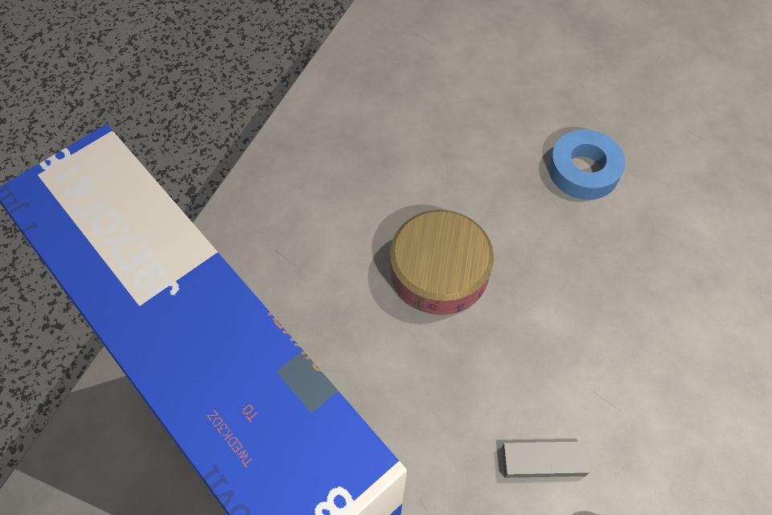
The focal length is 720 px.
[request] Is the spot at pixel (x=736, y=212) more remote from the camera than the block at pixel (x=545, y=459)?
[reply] yes
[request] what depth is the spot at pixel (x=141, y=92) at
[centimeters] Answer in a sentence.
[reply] Its depth is about 170.3 cm.
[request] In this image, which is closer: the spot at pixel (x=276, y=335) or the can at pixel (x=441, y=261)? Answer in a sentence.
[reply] The closer one is the spot at pixel (x=276, y=335).
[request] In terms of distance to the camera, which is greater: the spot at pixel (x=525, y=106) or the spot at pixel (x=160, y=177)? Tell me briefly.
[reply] Looks like the spot at pixel (x=160, y=177).
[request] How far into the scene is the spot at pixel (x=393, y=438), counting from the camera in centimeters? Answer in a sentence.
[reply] It's roughly 54.6 cm from the lens.
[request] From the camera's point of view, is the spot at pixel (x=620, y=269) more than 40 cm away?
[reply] yes
